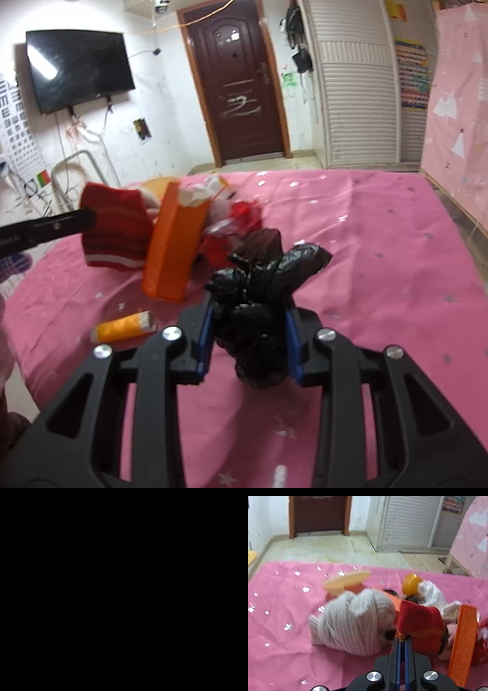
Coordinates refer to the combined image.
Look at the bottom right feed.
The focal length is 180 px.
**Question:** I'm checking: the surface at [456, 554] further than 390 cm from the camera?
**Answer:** no

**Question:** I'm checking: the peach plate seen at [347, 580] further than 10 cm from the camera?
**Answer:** yes

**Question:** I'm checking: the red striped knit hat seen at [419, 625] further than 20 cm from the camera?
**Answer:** no

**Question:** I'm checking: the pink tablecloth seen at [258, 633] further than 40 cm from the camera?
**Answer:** no

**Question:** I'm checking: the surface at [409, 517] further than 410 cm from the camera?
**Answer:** no

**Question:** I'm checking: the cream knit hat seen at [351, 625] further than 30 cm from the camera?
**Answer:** no

